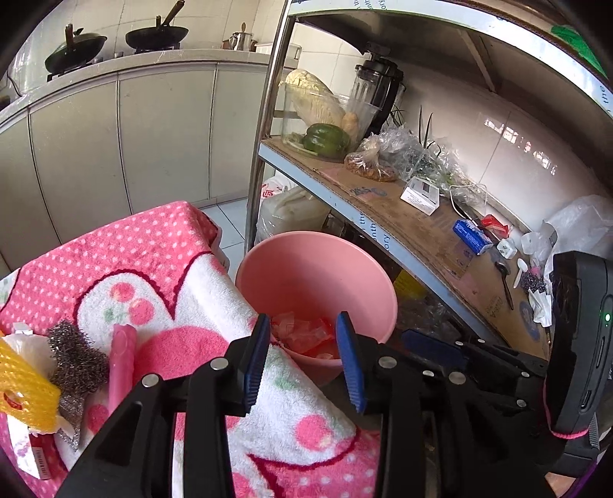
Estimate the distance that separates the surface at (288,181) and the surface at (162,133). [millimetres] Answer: 599 mm
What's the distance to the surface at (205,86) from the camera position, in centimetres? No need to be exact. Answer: 68 cm
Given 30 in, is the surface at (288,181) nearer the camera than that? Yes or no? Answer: no
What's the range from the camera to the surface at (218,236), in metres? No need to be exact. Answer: 0.39 m
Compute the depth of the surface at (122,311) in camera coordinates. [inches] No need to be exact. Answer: 7 in
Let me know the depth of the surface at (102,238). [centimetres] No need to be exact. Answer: 23 cm
